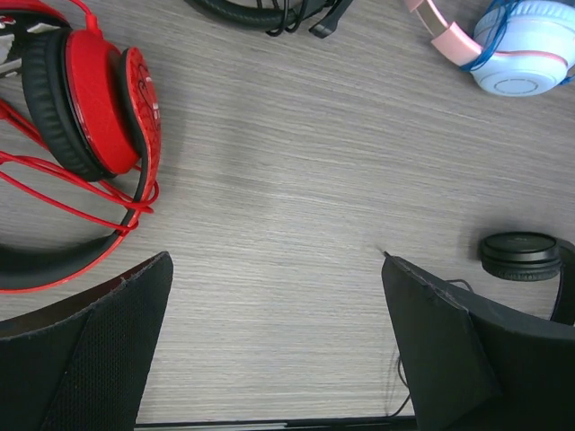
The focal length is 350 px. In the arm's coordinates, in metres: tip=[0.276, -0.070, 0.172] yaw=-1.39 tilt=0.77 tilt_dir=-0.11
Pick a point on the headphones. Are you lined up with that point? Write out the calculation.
Headphones: at (91, 98)
Spot straight below the gripper: (231, 212)
Error right in the image: about -0.084 m
Error up in the image: about 0.075 m
Image right, in the arm's axes = (cos(yaw), sin(yaw)) = (cos(-1.39), sin(-1.39)) = (0.180, -0.984)
Image up, in the arm's axes = (-sin(yaw), cos(yaw)) = (0.984, 0.180)
Move = error right * image right + error up * image up = -0.084 * (0.180, -0.984) + 0.075 * (0.984, 0.180) = (0.059, 0.096) m
Goal = tip + move = (0.276, -0.070) + (0.059, 0.096) = (0.335, 0.026) m
Length of the move = sqrt(0.059^2 + 0.096^2) = 0.113 m
Lined up (within 0.02 m)? 0.113 >= 0.02, so no
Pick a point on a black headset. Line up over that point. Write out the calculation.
Black headset: at (516, 256)
Spot straight below the gripper: (231, 212)
Error right in the image: about 0.273 m
Error up in the image: about -0.049 m
Image right, in the arm's axes = (cos(yaw), sin(yaw)) = (cos(-1.39), sin(-1.39)) = (0.180, -0.984)
Image up, in the arm's axes = (-sin(yaw), cos(yaw)) = (0.984, 0.180)
Move = error right * image right + error up * image up = 0.273 * (0.180, -0.984) + (-0.049) * (0.984, 0.180) = (0.001, -0.277) m
Goal = tip + move = (0.276, -0.070) + (0.001, -0.277) = (0.277, -0.347) m
Length of the move = sqrt(0.001^2 + (-0.277)^2) = 0.277 m
Lined up before the move (within 0.02 m)? 0.277 >= 0.02, so no
